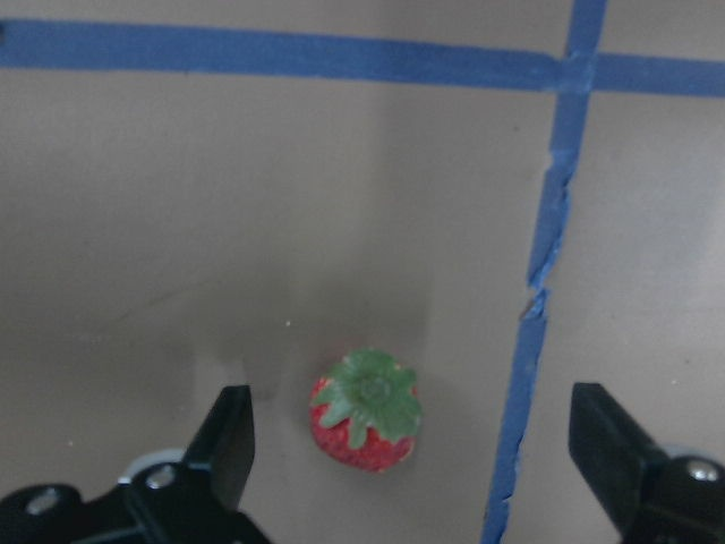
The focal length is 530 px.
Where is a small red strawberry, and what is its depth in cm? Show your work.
Location: (364, 405)
Edge pixels: (350, 464), (381, 352)
Size in pixels = √((381 − 350)² + (464 − 352)²) = 116 px
Physical size ≈ 3.0 cm
Depth = focal length × physical size ÷ size in pixels = 530 × 3.0 ÷ 116 = 13.7 cm
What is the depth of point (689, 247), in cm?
17.3
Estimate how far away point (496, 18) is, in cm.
13.3
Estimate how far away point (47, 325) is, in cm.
13.6
